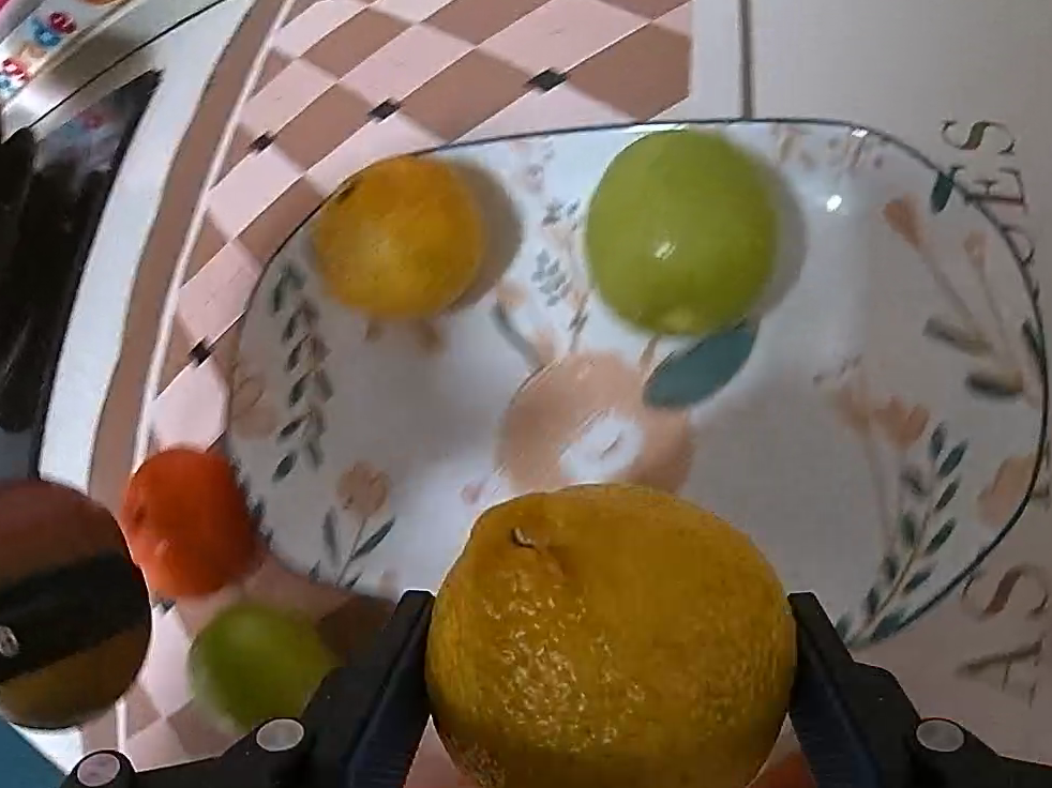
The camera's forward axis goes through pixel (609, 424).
**I need the 3D location of the green apple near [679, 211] in the camera's coordinate frame (x right, y down, z forward). What is it in cm?**
(1.8, -5.6, 16.1)

